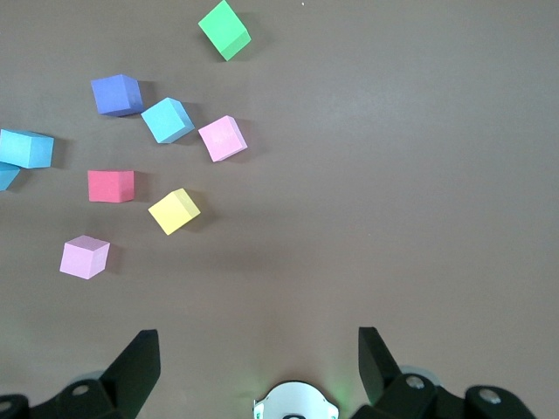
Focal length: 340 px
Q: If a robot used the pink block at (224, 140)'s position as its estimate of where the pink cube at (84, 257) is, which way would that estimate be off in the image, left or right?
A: Right.
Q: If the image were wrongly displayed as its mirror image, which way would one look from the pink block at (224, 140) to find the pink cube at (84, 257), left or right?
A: Right.
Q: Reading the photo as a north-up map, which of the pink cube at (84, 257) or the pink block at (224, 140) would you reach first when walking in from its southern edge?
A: The pink cube.
